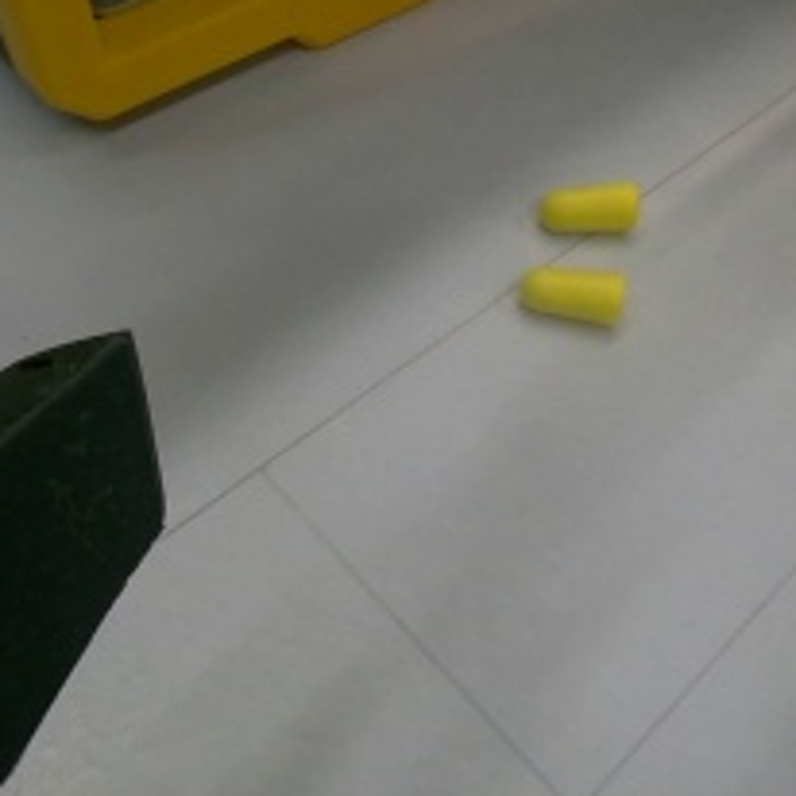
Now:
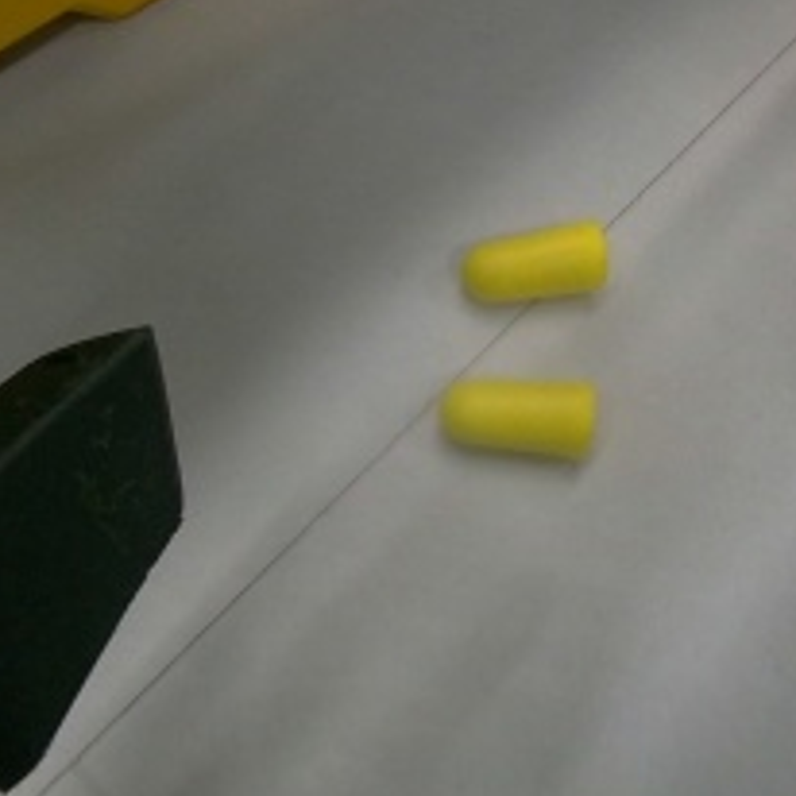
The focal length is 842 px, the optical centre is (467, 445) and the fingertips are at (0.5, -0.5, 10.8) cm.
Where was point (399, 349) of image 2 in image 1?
[491, 255]
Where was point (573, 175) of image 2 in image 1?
[620, 163]
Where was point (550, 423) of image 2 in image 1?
[595, 294]
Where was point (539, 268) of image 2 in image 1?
[593, 208]
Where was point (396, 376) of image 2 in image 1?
[488, 267]
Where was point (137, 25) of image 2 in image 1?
[330, 54]
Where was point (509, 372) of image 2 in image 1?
[568, 266]
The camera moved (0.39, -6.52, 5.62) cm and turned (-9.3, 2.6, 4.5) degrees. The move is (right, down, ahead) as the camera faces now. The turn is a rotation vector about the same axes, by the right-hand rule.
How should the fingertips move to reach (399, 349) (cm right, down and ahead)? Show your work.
Same point in image 1: (491, 255)
Lens distortion: small
Corrected for the turn = (491, 255) rotated by (9.3, -2.6, -4.5) degrees = (432, 105)
Parallax in y = 105 - 349 = -244 px
Pixels from centre = 105 - 445 = -340 px
Depth = (focal length × move down - pixels from centre × move ahead) / parallax = (842 × (-6.52) - (-340) × 5.62) / (-244) = (-5489.84 - (-1910.8)) / (-244) = -3579.04 / (-244) = 14.7 cm
Right of the camera = (x - centre x) × depth / focal length = (399 - 467) × 14.7 / 842 = -1.2 cm
Down from the camera = (y - centre y) × depth / focal length = (349 - 445) × 14.7 / 842 = -1.7 cm
Offset = (right, down, depth) - fingertips = (-1.2, -1.7, 14.7) - (0.5, -0.5, 10.8) = (-1.7, -1.2, 3.9) cm
Between the fingers? no
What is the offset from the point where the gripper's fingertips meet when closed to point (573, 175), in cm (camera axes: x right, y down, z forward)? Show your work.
Same point in image 1: (620, 163)
Lens distortion: small
Corrected for the turn = (620, 163) rotated by (9.3, -2.6, -4.5) degrees = (561, -7)
Parallax in y = -7 - 175 = -182 px
Pixels from centre = -7 - 445 = -452 px
Depth = (focal length × move down - pixels from centre × move ahead) / parallax = (842 × (-6.52) - (-452) × 5.62) / (-182) = (-5489.84 - (-2540.24)) / (-182) = -2949.6 / (-182) = 16.2 cm
Right of the camera = (x - centre x) × depth / focal length = (573 - 467) × 16.2 / 842 = 2.0 cm
Down from the camera = (y - centre y) × depth / focal length = (175 - 445) × 16.2 / 842 = -5.2 cm
Offset = (right, down, depth) - fingertips = (2.0, -5.2, 16.2) - (0.5, -0.5, 10.8) = (1.5, -4.7, 5.4) cm
Between the fingers? no
